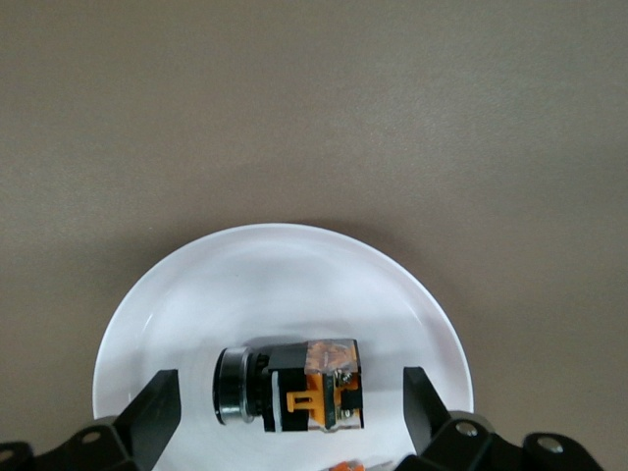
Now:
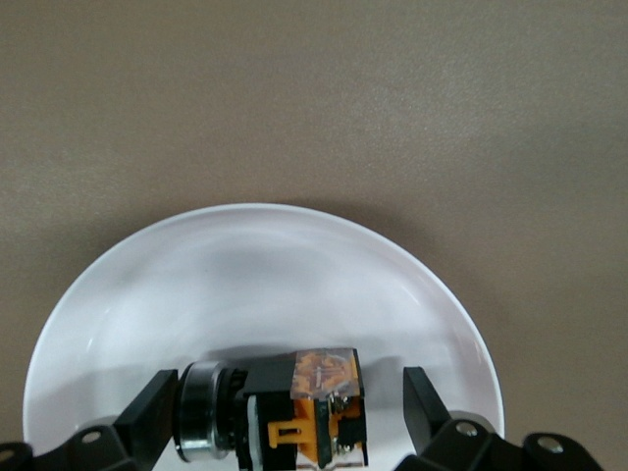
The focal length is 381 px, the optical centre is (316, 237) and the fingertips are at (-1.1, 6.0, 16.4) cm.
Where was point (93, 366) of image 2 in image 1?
[146, 349]
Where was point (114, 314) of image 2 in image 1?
[162, 309]
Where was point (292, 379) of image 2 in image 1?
[305, 360]
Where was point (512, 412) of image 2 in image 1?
[481, 393]
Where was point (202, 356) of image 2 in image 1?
[233, 343]
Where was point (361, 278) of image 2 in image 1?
[361, 282]
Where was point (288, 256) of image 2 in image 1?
[302, 264]
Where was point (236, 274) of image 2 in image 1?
[261, 278]
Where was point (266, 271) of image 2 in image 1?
[284, 276]
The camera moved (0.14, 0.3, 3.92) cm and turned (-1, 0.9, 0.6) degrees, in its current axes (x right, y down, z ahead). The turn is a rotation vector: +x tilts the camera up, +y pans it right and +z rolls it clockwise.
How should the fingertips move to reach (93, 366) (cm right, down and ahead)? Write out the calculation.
Match in image 1: (146, 349)
Lens distortion: small
Without the rotation = (146, 349) rotated by (1, -0.9, -0.6) degrees = (141, 344)
Shift in x = 141 - 93 = 48 px
Pixels from centre = 141 - 316 = -175 px
Depth = (focal length * move right - pixels from centre * move ahead) / shift = (381 * 0.14 - (-175) * 3.92) / 48 = (53.34 - (-686)) / 48 = 739.34 / 48 = 15.4 cm
Right of the camera = (x - centre x) * depth / focal length = (93 - 316) * 15.4 / 381 = -9.0 cm
Down from the camera = (y - centre y) * depth / focal length = (366 - 237) * 15.4 / 381 = 5.2 cm
Offset = (right, down, depth) - fingertips = (-9.0, 5.2, 15.4) - (-1.1, 6.0, 16.4) = (-7.9, -0.8, -1.0) cm
Is that point where the fingertips would close? no
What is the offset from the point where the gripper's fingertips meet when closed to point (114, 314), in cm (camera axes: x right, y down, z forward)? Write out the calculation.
Match in image 1: (162, 309)
Lens distortion: small
Without the rotation = (162, 309) rotated by (1, -0.9, -0.6) degrees = (156, 304)
Shift in x = 156 - 114 = 42 px
Pixels from centre = 156 - 316 = -160 px
Depth = (focal length * move right - pixels from centre * move ahead) / shift = (381 * 0.14 - (-160) * 3.92) / 42 = (53.34 - (-627.2)) / 42 = 680.54 / 42 = 16.2 cm
Right of the camera = (x - centre x) * depth / focal length = (114 - 316) * 16.2 / 381 = -8.6 cm
Down from the camera = (y - centre y) * depth / focal length = (314 - 237) * 16.2 / 381 = 3.3 cm
Offset = (right, down, depth) - fingertips = (-8.6, 3.3, 16.2) - (-1.1, 6.0, 16.4) = (-7.5, -2.7, -0.2) cm
Is that point where the fingertips would close? no
